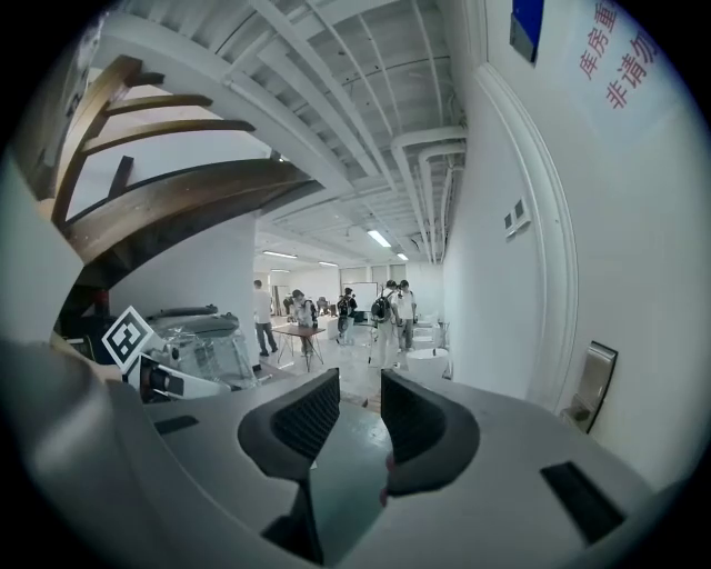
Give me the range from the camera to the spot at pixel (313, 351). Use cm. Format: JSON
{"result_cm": 363.4}

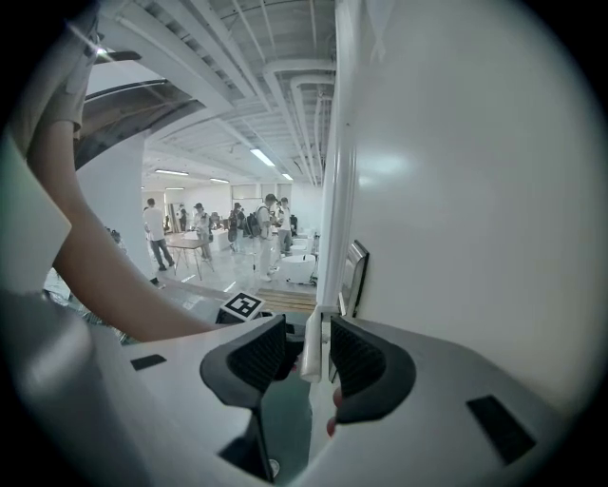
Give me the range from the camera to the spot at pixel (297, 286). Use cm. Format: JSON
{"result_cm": 270.7}

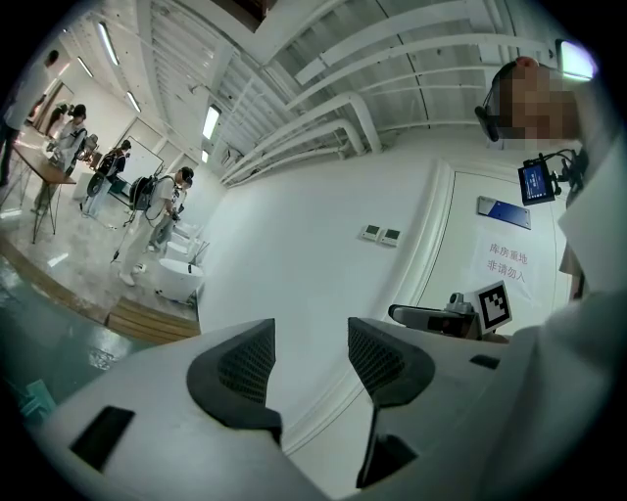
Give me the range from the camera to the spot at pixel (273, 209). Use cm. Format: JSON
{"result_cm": 159.4}

